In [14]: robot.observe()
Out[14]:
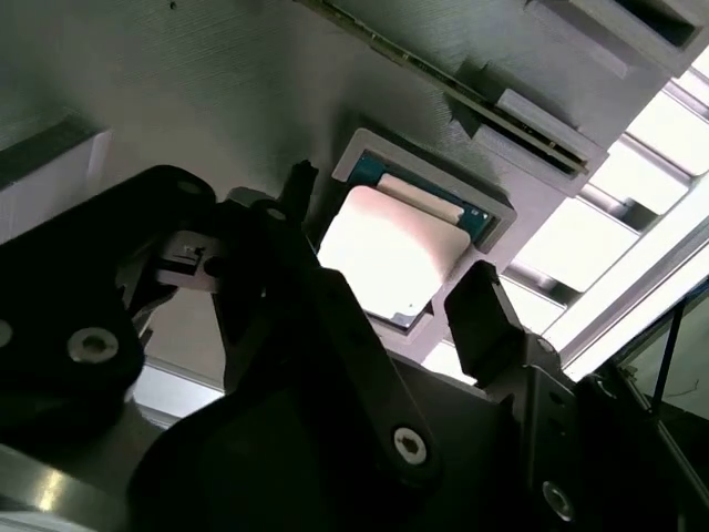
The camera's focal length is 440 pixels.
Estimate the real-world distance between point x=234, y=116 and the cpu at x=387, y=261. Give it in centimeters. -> 6.5 centimetres
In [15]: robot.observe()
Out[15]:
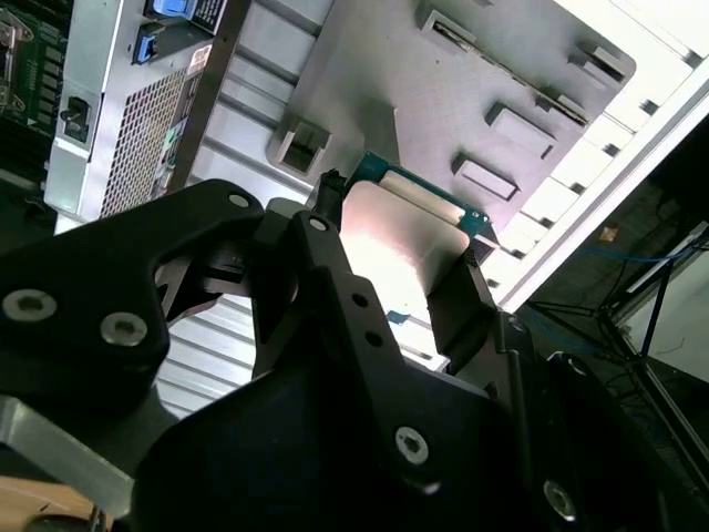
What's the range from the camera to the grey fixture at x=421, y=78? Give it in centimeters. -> 32.8 centimetres
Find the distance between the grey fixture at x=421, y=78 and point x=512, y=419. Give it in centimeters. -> 29.7 centimetres
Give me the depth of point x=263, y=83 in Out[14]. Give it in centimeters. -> 12.8 centimetres
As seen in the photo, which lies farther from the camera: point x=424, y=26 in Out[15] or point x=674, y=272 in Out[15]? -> point x=674, y=272 in Out[15]
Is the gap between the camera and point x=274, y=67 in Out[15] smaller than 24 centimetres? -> no
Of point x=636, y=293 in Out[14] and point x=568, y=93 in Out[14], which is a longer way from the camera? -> point x=636, y=293 in Out[14]
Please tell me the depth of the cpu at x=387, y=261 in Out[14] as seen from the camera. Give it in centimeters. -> 14.4 centimetres
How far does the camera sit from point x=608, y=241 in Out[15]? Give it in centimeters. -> 131.5 centimetres
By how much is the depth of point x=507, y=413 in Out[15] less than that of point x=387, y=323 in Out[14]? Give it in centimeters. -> 7.6 centimetres
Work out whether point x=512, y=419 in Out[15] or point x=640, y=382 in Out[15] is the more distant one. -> point x=640, y=382 in Out[15]
